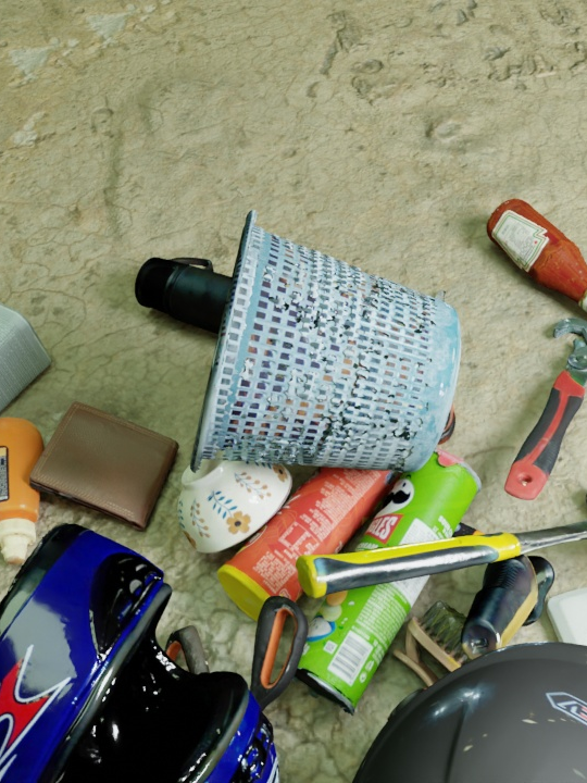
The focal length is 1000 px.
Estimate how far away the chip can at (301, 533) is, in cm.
91.6
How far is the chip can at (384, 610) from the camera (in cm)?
86.3
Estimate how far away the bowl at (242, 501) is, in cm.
92.2
